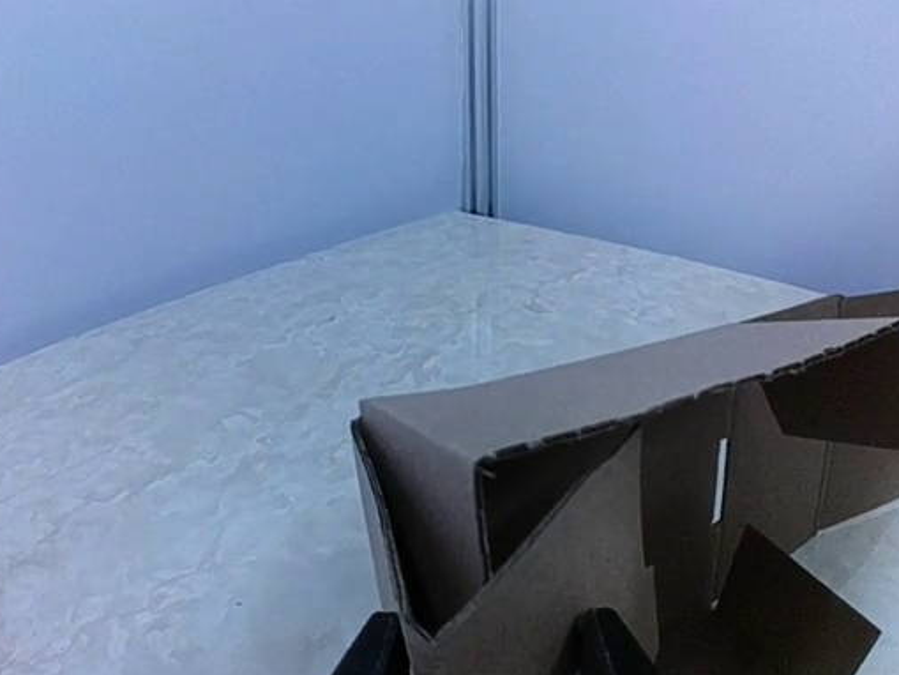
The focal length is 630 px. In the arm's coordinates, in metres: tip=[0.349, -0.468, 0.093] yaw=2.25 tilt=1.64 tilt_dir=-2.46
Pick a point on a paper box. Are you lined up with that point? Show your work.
Paper box: at (601, 483)
Where the gripper would land if lowered vertically: (491, 634)
Gap right in the image ≈ 0.019 m
Gap up in the image ≈ 0.012 m
Image right, in the arm's axes = (cos(yaw), sin(yaw)) = (cos(2.25), sin(2.25)) = (-0.628, 0.778)
Image up, in the arm's axes = (-sin(yaw), cos(yaw)) = (-0.778, -0.628)
Move = gap right · image right + gap up · image up = 0.019 · (-0.628, 0.778) + 0.012 · (-0.778, -0.628) = (-0.021, 0.007) m
Target = tip + move = (0.349, -0.468) + (-0.021, 0.007) = (0.328, -0.461) m
Length of the move = √((-0.021)² + 0.007²) = 0.022 m
Lined up (within 0.02 m)? 0.022 ≥ 0.02, so no
